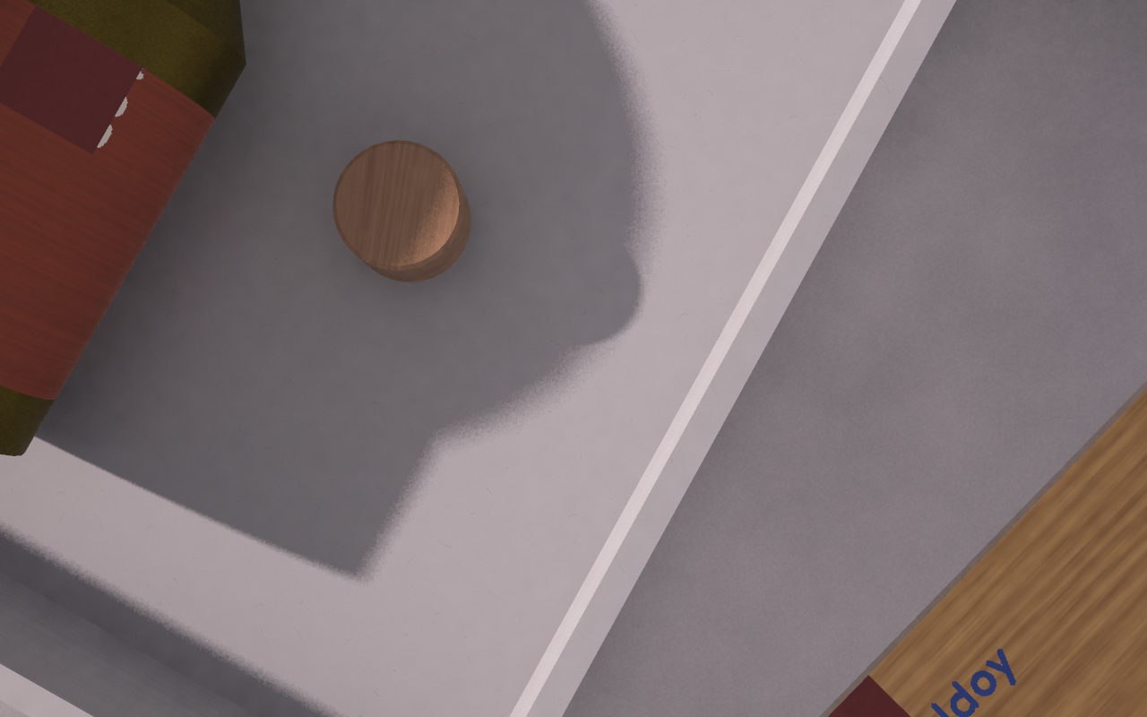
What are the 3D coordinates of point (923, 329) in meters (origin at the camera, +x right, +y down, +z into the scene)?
(0.089, -0.007, 0.429)

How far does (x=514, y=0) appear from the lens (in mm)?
431

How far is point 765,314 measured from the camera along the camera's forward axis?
1.161ft

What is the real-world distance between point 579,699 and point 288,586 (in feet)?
0.258

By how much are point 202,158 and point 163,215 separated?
18 millimetres

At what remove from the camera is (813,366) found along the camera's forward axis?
428 mm

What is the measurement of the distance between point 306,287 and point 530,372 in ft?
0.200

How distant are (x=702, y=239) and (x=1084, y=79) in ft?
0.351

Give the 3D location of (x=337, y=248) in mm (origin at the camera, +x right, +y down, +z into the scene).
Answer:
(-60, -28, 427)

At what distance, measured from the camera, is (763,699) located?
1.392 feet

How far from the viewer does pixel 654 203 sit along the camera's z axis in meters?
0.428

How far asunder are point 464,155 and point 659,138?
50mm

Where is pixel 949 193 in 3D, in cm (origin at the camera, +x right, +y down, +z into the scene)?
(9.6, -4.2, 43.1)

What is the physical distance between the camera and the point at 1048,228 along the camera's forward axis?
0.430m

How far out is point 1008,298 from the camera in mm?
429

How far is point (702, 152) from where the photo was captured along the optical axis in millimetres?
428

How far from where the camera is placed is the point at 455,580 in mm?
423

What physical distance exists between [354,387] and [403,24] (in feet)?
0.307
